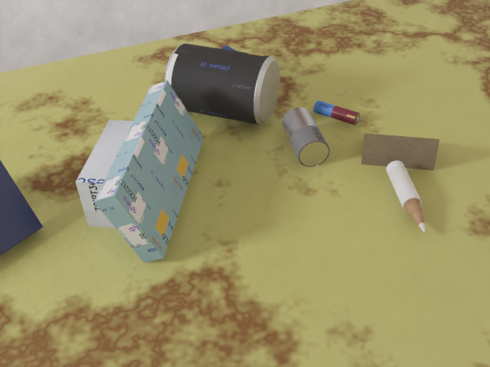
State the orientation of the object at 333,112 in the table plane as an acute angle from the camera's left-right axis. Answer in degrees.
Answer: 33
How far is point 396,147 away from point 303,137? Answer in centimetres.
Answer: 9
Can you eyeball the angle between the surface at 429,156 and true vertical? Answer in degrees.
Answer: 0
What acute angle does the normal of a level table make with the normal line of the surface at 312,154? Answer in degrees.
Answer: 90
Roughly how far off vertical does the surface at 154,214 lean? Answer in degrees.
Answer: 24
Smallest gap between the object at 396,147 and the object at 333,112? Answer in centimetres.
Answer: 2
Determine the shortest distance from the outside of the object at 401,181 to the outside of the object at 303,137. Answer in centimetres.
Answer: 6
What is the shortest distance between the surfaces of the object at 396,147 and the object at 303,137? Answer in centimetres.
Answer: 3
